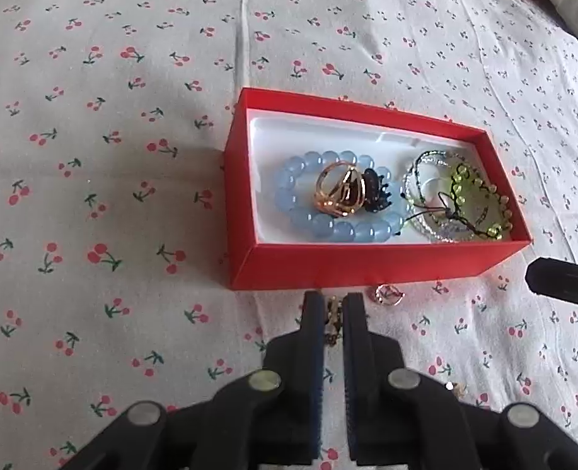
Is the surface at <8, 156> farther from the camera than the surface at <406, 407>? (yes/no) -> yes
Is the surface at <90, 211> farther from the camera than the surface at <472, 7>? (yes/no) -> no
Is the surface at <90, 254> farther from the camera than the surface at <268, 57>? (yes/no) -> no
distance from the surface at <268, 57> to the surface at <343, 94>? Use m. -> It comes to 0.066 meters.
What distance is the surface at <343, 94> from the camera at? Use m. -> It's about 0.286 meters away.
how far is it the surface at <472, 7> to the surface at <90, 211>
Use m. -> It comes to 0.532 meters.
